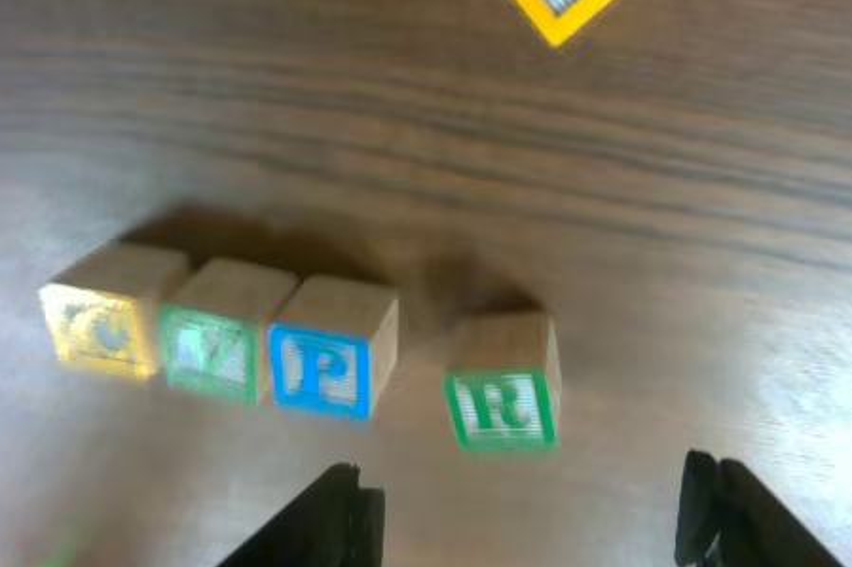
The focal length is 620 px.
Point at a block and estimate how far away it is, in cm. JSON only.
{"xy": [103, 298], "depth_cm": 17.8}
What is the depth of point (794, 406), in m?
0.20
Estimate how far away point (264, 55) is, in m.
0.17
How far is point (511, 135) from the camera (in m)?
0.17
